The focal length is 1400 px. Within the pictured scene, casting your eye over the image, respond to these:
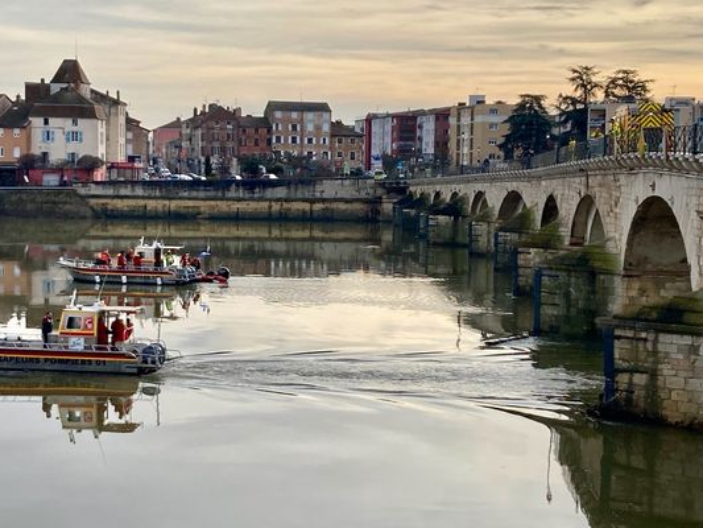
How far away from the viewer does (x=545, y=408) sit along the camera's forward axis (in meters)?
34.2

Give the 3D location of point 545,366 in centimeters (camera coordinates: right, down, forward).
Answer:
(558, 294, 4032)

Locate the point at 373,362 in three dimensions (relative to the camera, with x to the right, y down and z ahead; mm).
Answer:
(645, 2829, 40261)

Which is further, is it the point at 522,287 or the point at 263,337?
the point at 522,287

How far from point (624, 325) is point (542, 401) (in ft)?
15.1

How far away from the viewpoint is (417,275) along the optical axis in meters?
72.4

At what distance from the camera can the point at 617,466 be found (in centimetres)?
2940

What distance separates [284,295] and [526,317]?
12.0 metres

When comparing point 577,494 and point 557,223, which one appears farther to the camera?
point 557,223

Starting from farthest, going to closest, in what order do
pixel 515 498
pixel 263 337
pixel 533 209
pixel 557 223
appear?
pixel 533 209 > pixel 557 223 > pixel 263 337 > pixel 515 498

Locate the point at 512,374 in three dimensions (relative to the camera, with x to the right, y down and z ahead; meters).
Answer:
(4.47, 3.06, 38.90)

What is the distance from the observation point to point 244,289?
62.5 metres

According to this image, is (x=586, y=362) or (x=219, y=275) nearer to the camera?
(x=586, y=362)

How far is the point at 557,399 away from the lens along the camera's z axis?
35.3 metres

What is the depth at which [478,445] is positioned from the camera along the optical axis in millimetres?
30538

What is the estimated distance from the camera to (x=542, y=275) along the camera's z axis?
46.3m

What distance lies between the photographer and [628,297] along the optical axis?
135 ft

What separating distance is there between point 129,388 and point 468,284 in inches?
1256

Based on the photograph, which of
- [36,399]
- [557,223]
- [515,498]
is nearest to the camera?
[515,498]

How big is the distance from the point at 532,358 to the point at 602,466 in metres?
12.4

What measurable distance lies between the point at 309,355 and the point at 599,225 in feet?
55.6

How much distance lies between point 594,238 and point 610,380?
75.4 ft

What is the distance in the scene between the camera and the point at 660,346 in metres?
30.4
